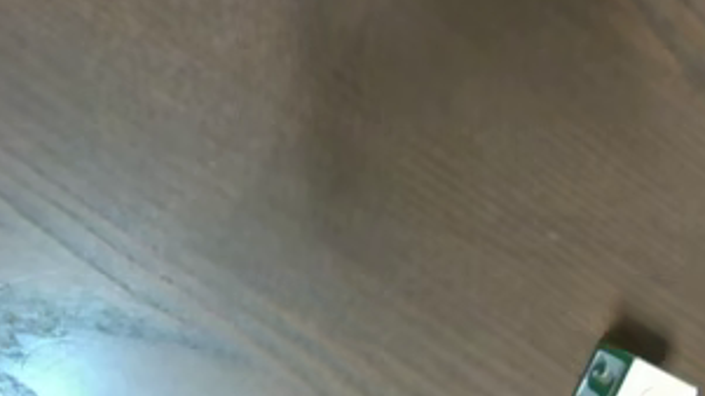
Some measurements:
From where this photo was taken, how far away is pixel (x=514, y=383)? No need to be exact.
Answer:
29 cm
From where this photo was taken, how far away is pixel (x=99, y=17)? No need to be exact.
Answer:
27 cm
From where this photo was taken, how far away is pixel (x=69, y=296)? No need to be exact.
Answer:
27 cm
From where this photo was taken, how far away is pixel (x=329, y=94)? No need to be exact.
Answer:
28 cm
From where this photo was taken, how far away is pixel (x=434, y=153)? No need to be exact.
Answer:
29 cm
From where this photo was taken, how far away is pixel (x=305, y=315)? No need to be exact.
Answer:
28 cm
